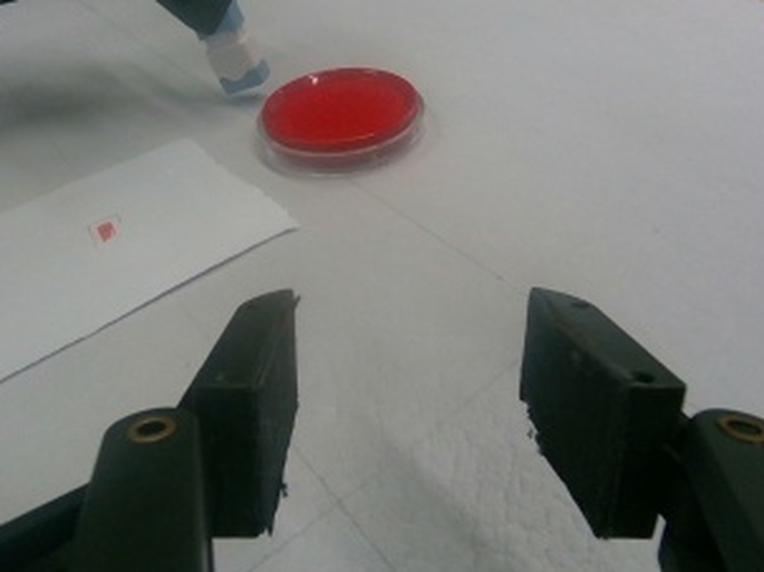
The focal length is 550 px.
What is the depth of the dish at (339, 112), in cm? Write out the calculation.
Actual span ≈ 7.6 cm
Edge pixels: (260, 117), (419, 117)
Apparent span = 419 - 260 = 159 px
Distance from the camera = focal length · actual span / apparent span = 550 · 7.6 / 159 = 26.3 cm
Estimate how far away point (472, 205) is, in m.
0.223
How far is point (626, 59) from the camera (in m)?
0.299
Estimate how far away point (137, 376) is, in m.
0.177
